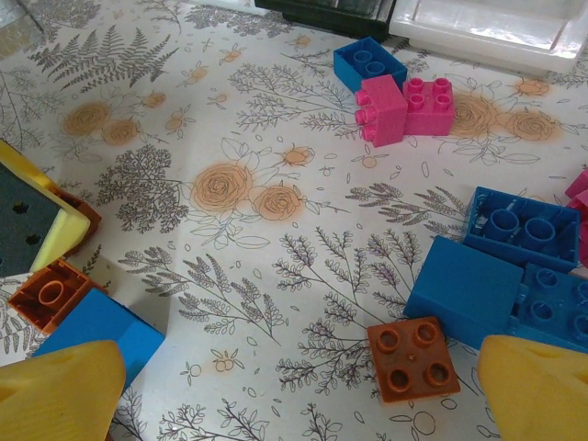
In the image, is the blue brick at pixel [466, 287] down or up with respect to the blue lego at pixel [362, 60]?
Answer: down
With the gripper not moving, is it right or left that the orange lego at pixel [413, 365] must go in the image to align with it?
Answer: left
Looking at the picture, would you say the blue lego at pixel [362, 60] is left or right of the blue brick at pixel [466, 287]?
Answer: left
